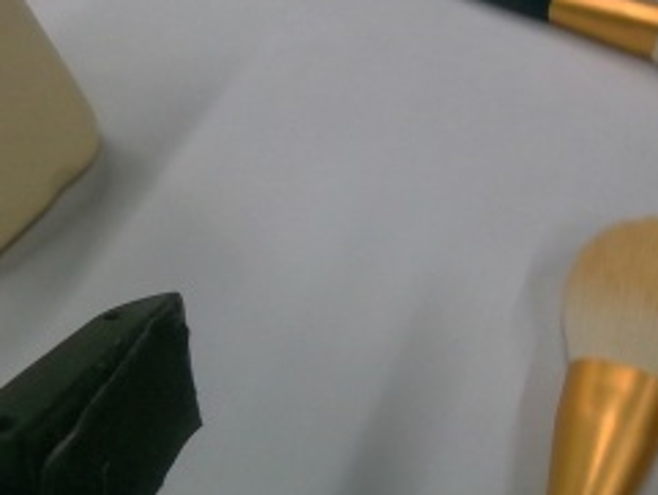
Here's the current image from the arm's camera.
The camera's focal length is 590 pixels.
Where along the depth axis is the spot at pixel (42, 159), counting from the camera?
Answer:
20.9 centimeters
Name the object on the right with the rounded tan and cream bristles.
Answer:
A makeup brush
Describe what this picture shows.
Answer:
Two brushes with gold-coloured ferrules lie partly in view on a pale grey surface, with a dark angular gripper finger at the lower left and a smooth beige shape at the upper left.
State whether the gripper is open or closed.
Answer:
It looks open
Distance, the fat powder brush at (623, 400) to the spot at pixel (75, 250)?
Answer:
18.2 centimeters
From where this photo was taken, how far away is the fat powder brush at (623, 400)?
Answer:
14.4 centimeters
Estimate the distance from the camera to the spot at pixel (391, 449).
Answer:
16.8 centimeters
